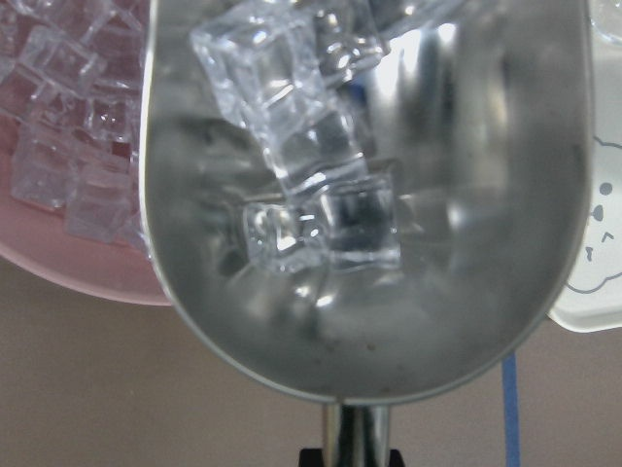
Q: Let me check the distance from the spot at pixel column 105, row 137 to the spot at pixel column 396, row 380. (in inches)
A: 6 inches
Q: Of the spot at pixel column 396, row 380 and the spot at pixel column 62, row 155, which has the smaller depth?
A: the spot at pixel column 396, row 380
Q: Under 9 inches from the camera, the spot at pixel column 377, row 317? (yes/no)
A: yes
Q: The spot at pixel column 172, row 83 is how far from the camera in inches?
A: 5 inches
